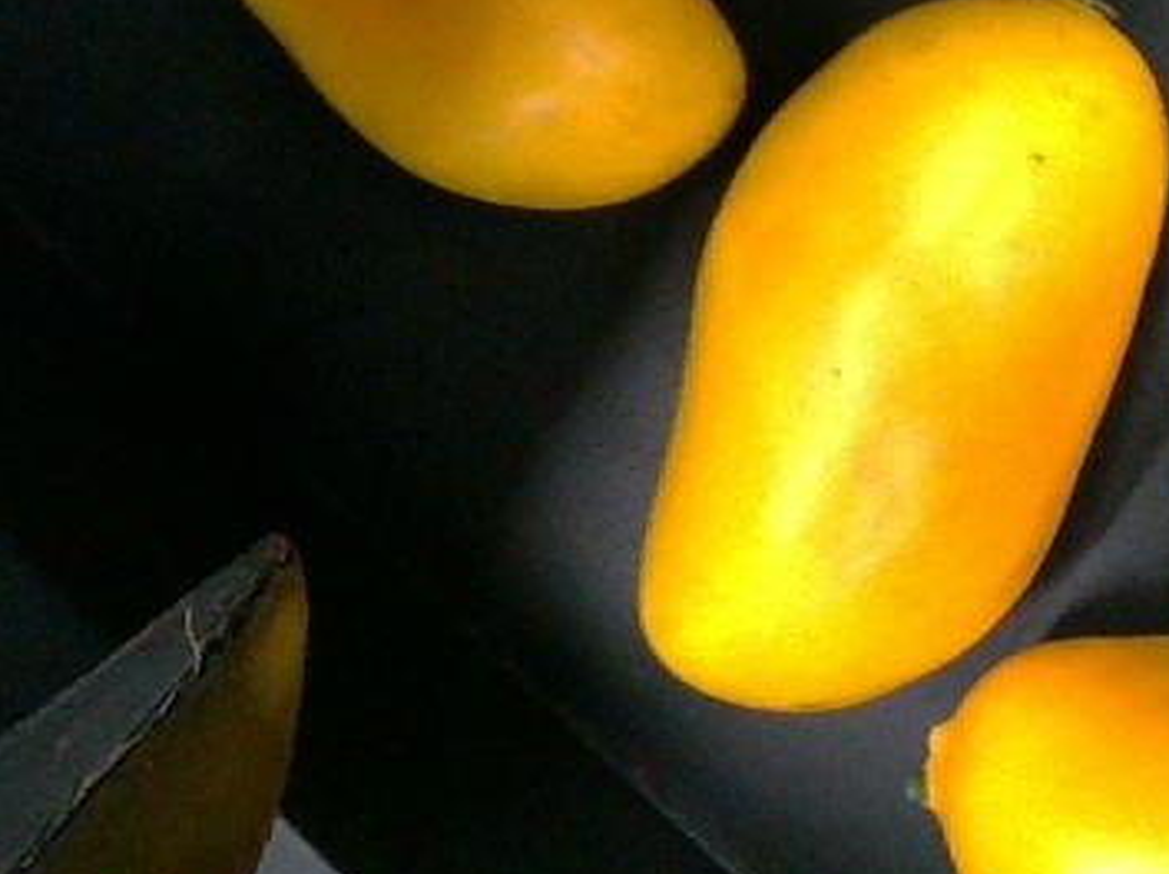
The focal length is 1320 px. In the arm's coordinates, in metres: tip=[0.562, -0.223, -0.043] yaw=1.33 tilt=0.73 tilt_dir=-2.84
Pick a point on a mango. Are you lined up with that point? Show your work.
Mango: pixel (909, 345)
Spot straight below the gripper: (1107, 502)
Error right in the image ~ -0.018 m
Error up in the image ~ 0.022 m
Image right, in the arm's axes = (cos(yaw), sin(yaw)) = (cos(1.33), sin(1.33)) = (0.238, 0.971)
Image up, in the arm's axes = (-sin(yaw), cos(yaw)) = (-0.971, 0.238)
Move = error right * image right + error up * image up = -0.018 * (0.238, 0.971) + 0.022 * (-0.971, 0.238) = (-0.026, -0.012) m
Goal = tip + move = (0.562, -0.223) + (-0.026, -0.012) = (0.536, -0.235) m
Length of the move = sqrt((-0.026)**2 + (-0.012)**2) = 0.029 m
Lined up (within 0.02 m)? 0.029 >= 0.02, so no
